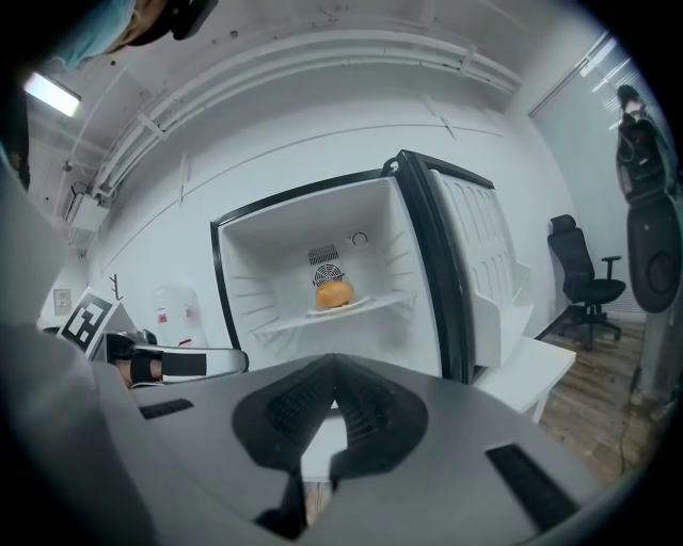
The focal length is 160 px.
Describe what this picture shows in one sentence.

A wide-angle view over a dark gripper shows an open fridge with a rounded orange-brown item on its shelf, in a white room with a black office chair to the right.

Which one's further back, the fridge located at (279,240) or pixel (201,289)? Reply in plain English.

I'd go with pixel (201,289).

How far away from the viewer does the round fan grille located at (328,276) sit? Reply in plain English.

Close to 474 millimeters.

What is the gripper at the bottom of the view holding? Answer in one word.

Nothing

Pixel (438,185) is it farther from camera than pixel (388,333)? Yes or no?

no

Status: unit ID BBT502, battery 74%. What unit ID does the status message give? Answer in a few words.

BBT502

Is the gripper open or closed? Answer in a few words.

Partly open, tips close together

